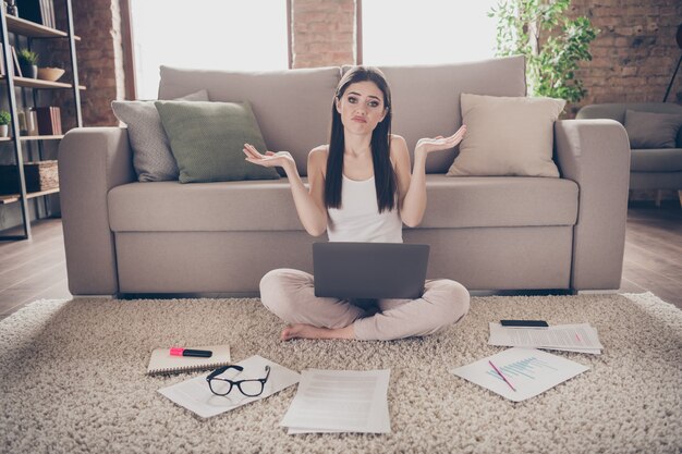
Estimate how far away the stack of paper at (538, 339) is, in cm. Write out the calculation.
Edge pixels: (488, 331), (599, 340)
Real span across the line of sight ≈ 33.5 cm
Apparent span = √((599 - 488)² + (340 - 331)²) = 111 px
Focal length ≈ 540 px
Depth = focal length · real span / apparent span = 540 · 33.5 / 111 = 163.0 cm
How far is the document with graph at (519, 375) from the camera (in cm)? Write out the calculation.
Edge pixels: (451, 372), (588, 367)
Real span across the line of sight ≈ 35.9 cm
Apparent span = √((588 - 451)² + (372 - 367)²) = 137 px
Depth = focal length · real span / apparent span = 540 · 35.9 / 137 = 141.5 cm
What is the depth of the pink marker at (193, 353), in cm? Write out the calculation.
Edge pixels: (169, 351), (212, 354)
Real span across the line of sight ≈ 12.3 cm
Apparent span = √((212 - 169)² + (354 - 351)²) = 43 px
Depth = focal length · real span / apparent span = 540 · 12.3 / 43 = 154.5 cm
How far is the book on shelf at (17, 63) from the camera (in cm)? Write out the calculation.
Edge pixels: (11, 45), (20, 77)
Real span across the line of sight ≈ 22.0 cm
Apparent span = √((20 - 11)² + (77 - 45)²) = 33 px
Depth = focal length · real span / apparent span = 540 · 22.0 / 33 = 360.0 cm
